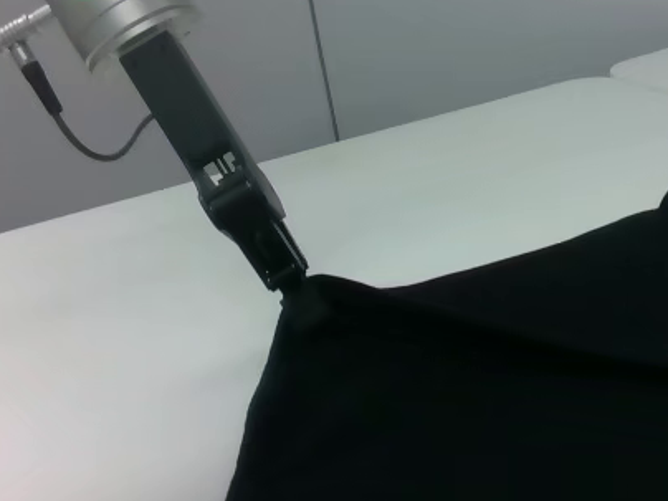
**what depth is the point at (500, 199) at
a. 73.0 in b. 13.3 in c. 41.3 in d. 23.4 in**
d. 23.4 in

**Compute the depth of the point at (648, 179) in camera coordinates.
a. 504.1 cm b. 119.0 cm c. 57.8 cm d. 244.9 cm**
c. 57.8 cm

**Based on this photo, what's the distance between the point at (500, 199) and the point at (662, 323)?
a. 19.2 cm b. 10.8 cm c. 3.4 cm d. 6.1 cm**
a. 19.2 cm

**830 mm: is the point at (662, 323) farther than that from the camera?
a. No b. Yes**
a. No

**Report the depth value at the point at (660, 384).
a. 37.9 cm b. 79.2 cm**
a. 37.9 cm

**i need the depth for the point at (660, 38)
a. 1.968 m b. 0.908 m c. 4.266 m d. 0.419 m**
b. 0.908 m

